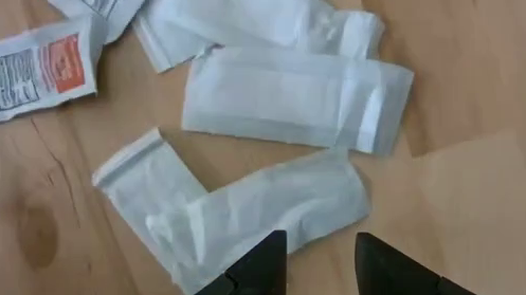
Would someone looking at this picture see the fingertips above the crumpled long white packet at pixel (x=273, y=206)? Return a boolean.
False

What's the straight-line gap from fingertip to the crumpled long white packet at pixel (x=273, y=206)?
1.2 in

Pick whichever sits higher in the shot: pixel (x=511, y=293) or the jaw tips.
The jaw tips

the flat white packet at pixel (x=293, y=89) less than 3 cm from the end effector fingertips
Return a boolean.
False

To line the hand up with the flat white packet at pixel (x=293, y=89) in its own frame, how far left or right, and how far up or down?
0.4 in left / 1.9 in up

